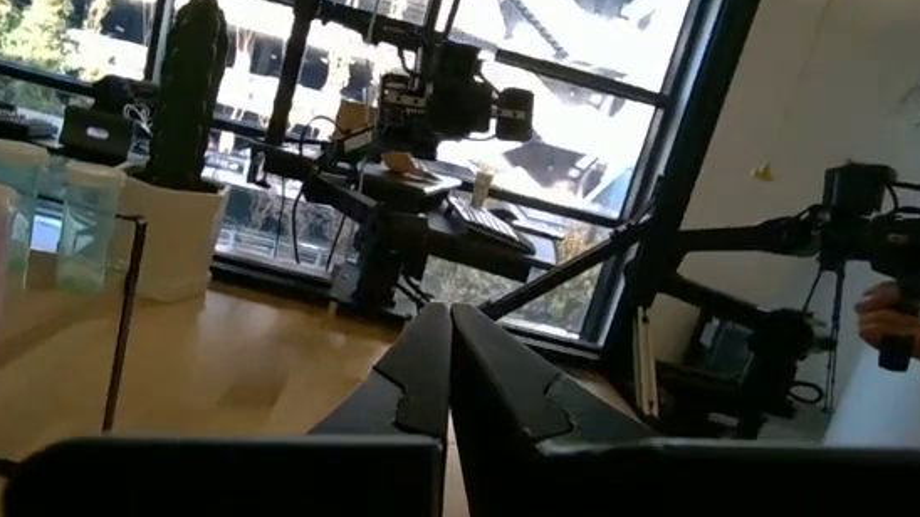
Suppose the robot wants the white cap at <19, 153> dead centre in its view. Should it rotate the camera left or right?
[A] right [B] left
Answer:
B
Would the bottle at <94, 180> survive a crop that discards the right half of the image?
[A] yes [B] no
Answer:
A
